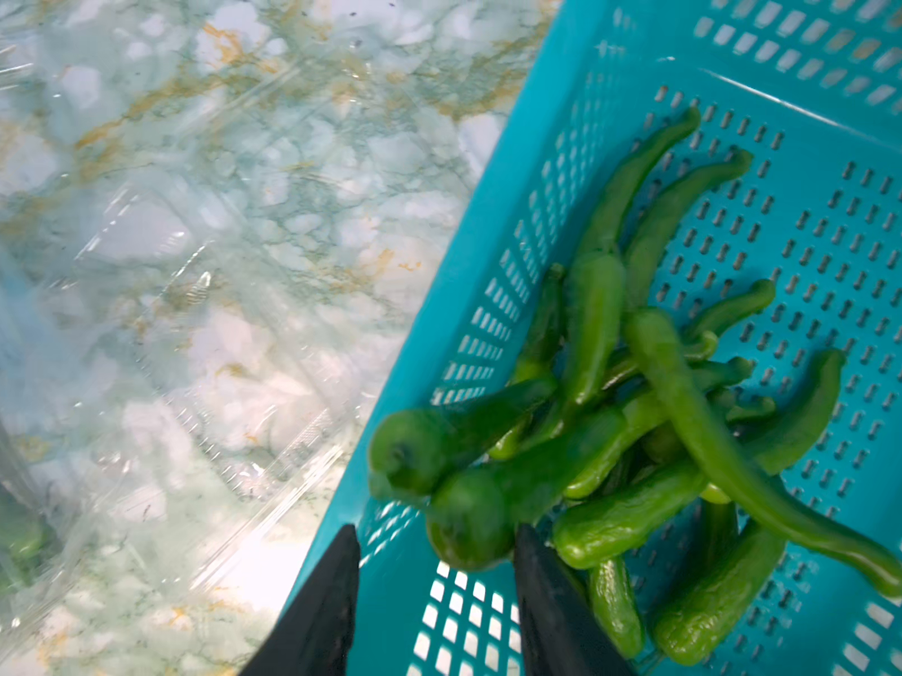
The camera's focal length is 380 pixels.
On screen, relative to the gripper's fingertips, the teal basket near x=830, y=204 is higher.
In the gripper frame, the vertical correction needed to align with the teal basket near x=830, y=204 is 0.06 m up.
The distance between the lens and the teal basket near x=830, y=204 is 0.19 m.
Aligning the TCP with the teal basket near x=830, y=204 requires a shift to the right.
